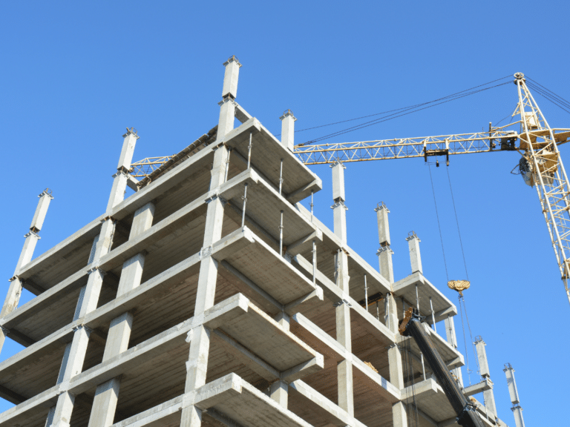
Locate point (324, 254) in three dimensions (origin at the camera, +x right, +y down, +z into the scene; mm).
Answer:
(2282, 2369, 42832)

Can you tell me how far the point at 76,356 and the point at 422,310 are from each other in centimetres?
2183

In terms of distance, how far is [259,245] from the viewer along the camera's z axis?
3268 centimetres

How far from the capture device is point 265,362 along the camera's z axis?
32.8m

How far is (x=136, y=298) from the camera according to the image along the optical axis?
115ft

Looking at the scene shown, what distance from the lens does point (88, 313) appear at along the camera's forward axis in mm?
36861

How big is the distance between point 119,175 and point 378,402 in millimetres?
19981

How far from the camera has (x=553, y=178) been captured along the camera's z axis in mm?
65628

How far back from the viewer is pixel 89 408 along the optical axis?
37.7 metres

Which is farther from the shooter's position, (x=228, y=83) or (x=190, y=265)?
(x=228, y=83)

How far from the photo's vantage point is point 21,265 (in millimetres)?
45653

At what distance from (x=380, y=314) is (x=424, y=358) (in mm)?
5110

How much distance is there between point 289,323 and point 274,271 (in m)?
3.47

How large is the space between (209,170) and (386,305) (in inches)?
555

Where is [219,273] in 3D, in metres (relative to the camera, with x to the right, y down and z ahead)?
(-2.99, 2.72, 33.88)

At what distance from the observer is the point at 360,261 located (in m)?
43.8

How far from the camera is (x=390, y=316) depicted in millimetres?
44427

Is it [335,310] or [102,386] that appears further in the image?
[335,310]

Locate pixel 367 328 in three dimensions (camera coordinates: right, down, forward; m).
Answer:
(4.64, 6.42, 41.76)

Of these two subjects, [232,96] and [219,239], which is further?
[232,96]

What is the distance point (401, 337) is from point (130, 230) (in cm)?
1670
